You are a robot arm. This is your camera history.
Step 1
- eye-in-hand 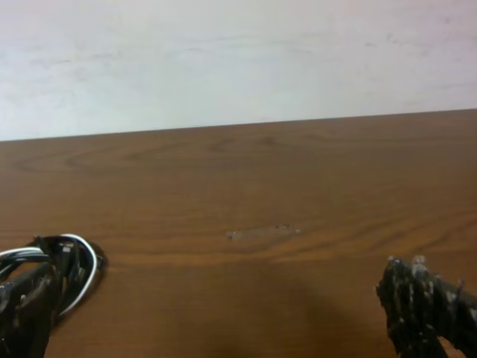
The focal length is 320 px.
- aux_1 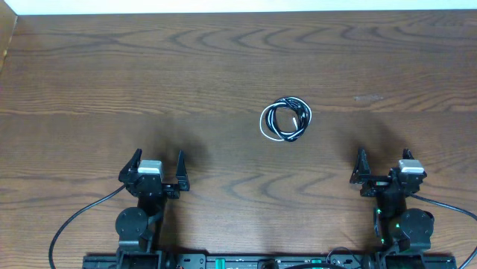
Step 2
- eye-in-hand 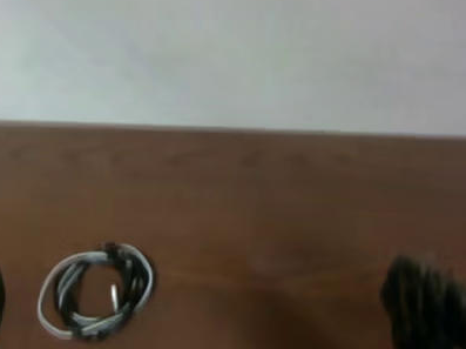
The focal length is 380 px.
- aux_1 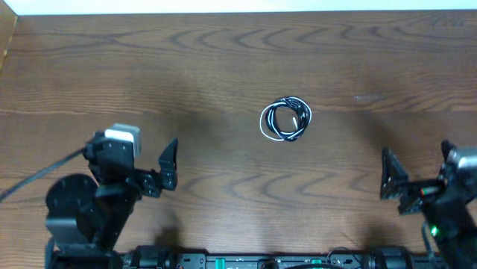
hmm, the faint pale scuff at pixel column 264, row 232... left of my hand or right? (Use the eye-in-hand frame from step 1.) right
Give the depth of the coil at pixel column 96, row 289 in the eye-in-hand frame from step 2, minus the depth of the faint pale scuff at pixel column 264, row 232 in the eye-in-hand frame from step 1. 14.1 centimetres
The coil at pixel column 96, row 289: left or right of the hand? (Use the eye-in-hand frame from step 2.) left
